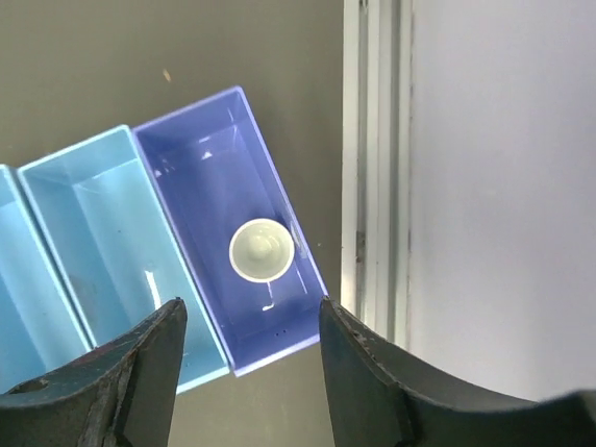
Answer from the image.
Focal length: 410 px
The straight-line distance between the gripper tips and the dark blue bin at (x=217, y=182) is 20 centimetres.
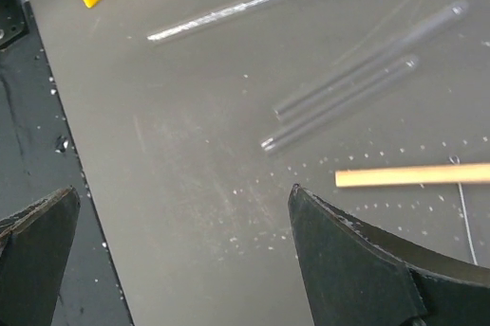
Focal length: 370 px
The straight-line distance between the gripper tips and the wooden stick at (x=465, y=173) is 23 centimetres.
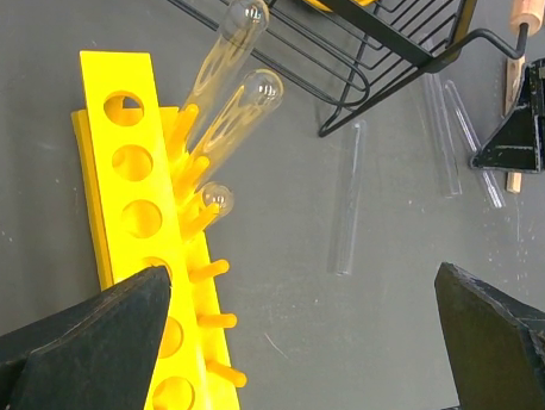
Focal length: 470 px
The straight-line distance between the gripper tips and the yellow tube rack at (x=139, y=171) is 15 centimetres.
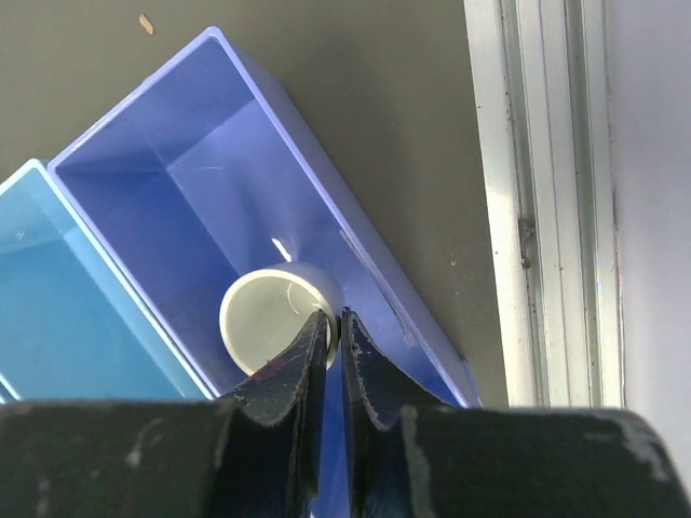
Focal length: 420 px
The straight-line distance between the gripper tips and the cup at (x=270, y=302) is 3 centimetres.
